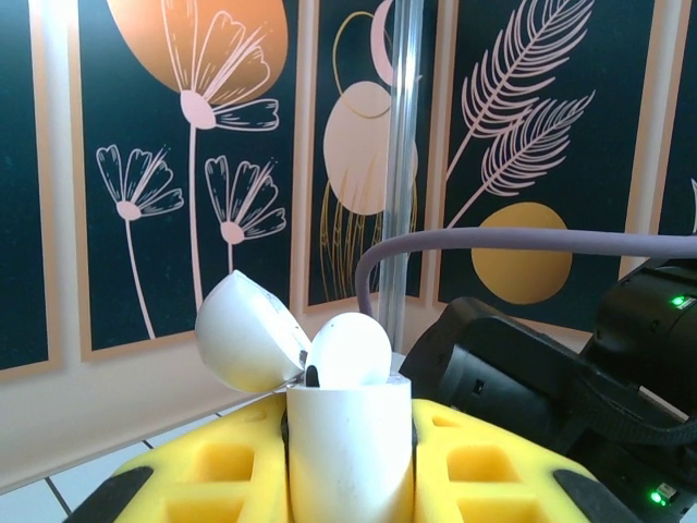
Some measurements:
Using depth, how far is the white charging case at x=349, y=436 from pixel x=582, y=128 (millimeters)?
about 759mm
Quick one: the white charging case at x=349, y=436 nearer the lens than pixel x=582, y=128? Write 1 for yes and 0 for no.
1
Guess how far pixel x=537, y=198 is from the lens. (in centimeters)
about 73.2cm
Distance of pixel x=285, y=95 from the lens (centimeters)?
about 66.9cm
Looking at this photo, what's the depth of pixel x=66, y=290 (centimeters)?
about 47.5cm
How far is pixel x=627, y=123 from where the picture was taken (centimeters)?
about 63.7cm
